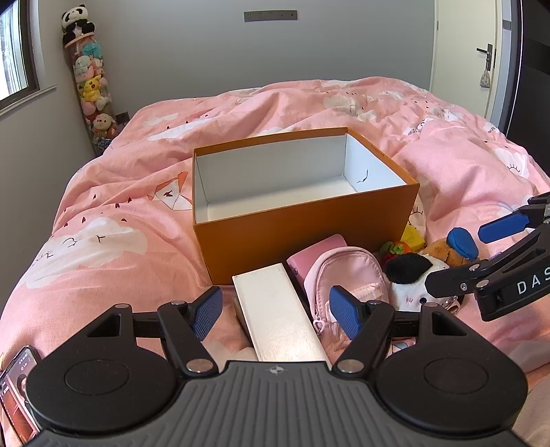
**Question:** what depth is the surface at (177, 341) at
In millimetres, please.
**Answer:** 72

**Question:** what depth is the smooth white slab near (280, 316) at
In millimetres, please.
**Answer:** 240

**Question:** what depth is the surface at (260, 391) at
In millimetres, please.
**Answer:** 52

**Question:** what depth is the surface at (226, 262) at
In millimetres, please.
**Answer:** 303

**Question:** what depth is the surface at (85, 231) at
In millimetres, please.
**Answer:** 313

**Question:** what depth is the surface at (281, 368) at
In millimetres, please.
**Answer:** 61

